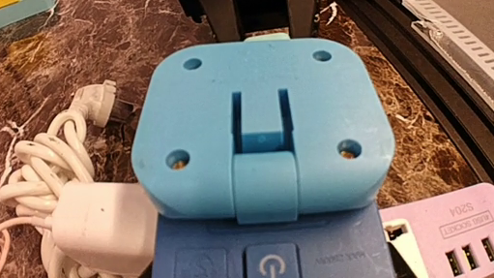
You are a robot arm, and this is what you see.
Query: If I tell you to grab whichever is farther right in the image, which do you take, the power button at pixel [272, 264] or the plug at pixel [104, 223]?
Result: the power button
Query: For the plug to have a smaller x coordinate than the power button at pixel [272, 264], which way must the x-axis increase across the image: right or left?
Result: right
